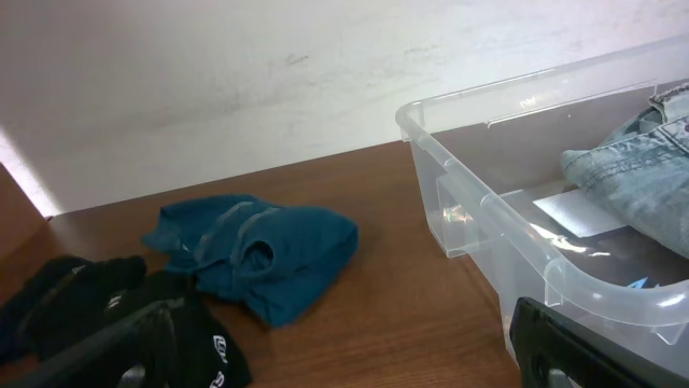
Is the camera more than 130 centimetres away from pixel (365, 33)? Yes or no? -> No.
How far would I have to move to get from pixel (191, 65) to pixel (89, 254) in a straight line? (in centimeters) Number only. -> 32.0
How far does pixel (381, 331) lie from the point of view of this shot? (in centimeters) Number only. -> 29.3
